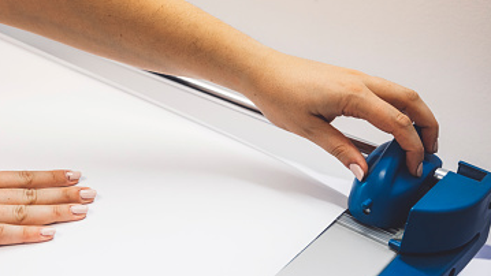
> Verify: width of the blue plastic grip > 0.12 meters? Answer yes or no.
no
